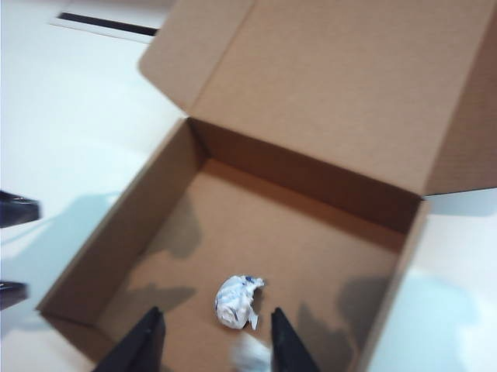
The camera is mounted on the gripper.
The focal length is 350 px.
the low brown cardboard paper box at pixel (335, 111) separation from fingertips (millimetres): 204
